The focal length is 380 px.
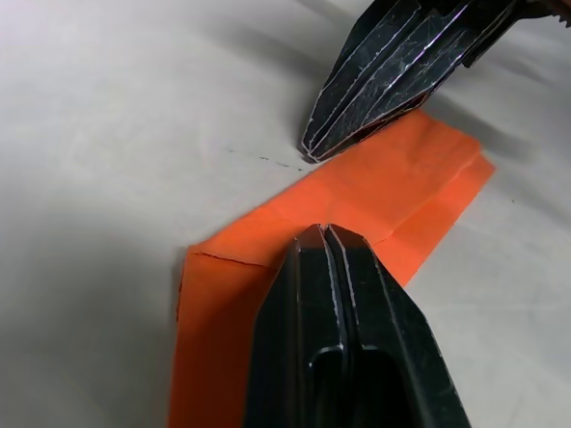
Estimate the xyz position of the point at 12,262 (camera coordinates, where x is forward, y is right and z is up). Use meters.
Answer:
(0.088, -0.063, -0.011)

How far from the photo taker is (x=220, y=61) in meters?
0.136

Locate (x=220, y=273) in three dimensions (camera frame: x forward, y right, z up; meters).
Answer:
(0.091, -0.015, -0.014)

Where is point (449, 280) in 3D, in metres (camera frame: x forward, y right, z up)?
(0.106, 0.046, -0.019)

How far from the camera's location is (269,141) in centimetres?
12.1

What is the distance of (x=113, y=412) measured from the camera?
75 millimetres

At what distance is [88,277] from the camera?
8.9cm

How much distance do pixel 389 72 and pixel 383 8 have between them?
0.020 metres

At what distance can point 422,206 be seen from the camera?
11.4cm

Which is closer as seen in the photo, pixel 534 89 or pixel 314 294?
pixel 314 294

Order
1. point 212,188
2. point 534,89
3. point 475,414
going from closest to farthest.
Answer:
point 475,414
point 212,188
point 534,89

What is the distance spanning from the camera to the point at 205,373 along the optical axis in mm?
75

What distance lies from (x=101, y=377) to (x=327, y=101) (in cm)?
9.6

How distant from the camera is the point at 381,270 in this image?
7.5 centimetres

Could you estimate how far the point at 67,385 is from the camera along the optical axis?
0.077 metres

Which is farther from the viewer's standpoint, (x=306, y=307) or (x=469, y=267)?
(x=469, y=267)

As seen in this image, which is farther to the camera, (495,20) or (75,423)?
(495,20)

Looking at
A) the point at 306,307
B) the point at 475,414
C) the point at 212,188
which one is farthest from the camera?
the point at 212,188

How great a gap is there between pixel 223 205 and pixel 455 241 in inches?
2.75

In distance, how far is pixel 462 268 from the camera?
109 mm

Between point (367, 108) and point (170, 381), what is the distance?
0.303ft

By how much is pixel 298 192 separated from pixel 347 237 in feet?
0.083

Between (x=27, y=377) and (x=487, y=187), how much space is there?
5.33 inches
